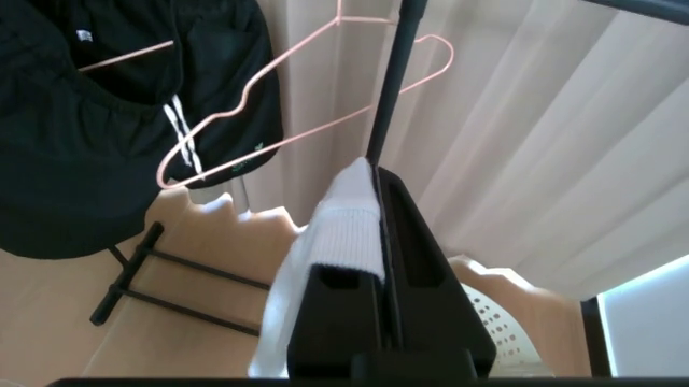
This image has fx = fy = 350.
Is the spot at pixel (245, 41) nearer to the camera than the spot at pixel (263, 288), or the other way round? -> spot at pixel (245, 41)
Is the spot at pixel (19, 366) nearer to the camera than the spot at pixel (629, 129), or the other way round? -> spot at pixel (629, 129)
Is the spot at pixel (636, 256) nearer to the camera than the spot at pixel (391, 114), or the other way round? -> spot at pixel (391, 114)
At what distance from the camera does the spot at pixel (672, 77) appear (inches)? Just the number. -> 26.4
